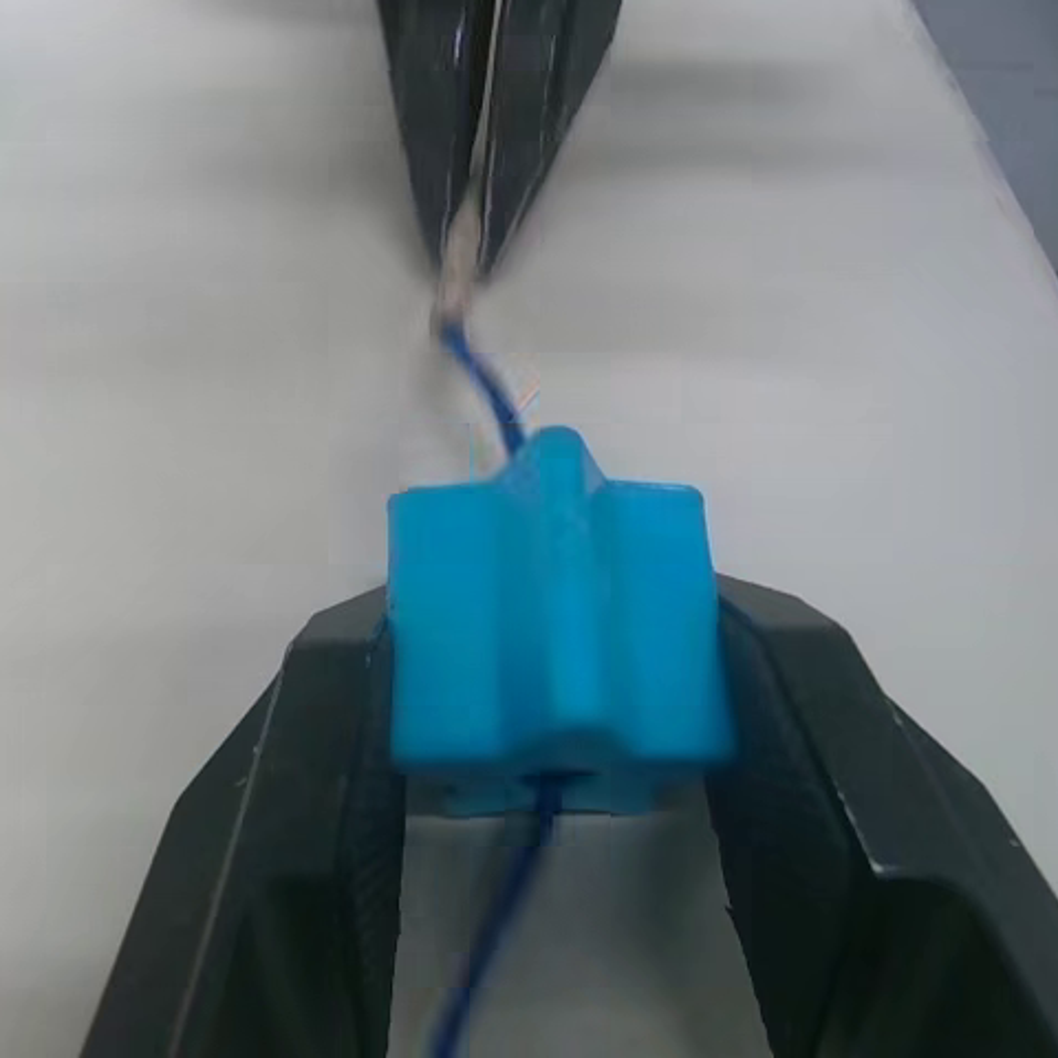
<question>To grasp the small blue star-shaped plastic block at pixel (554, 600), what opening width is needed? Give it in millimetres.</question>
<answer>About 30 mm, judging by the image.</answer>
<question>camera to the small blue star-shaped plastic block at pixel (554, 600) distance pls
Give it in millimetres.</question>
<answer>Somewhere near 76 mm.</answer>
